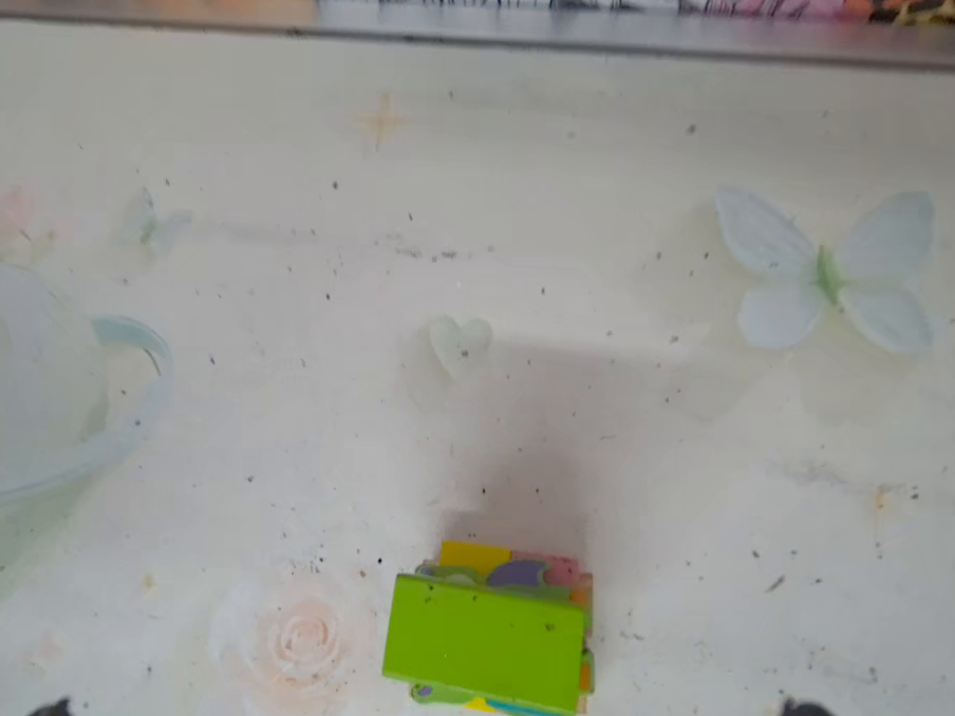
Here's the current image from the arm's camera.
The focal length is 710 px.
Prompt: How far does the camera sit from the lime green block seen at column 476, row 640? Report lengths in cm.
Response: 22.1cm

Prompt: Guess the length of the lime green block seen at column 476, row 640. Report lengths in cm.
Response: 6.0cm

